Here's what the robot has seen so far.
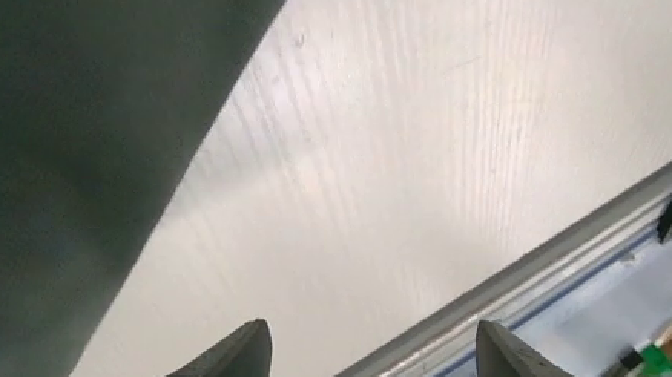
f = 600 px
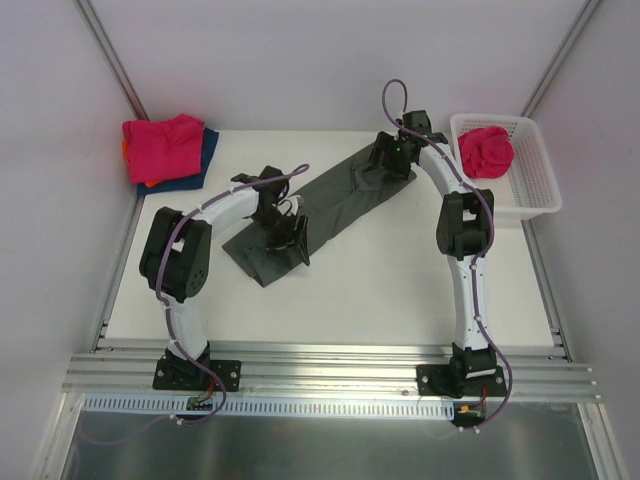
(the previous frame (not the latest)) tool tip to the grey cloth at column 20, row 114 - 9 centimeters
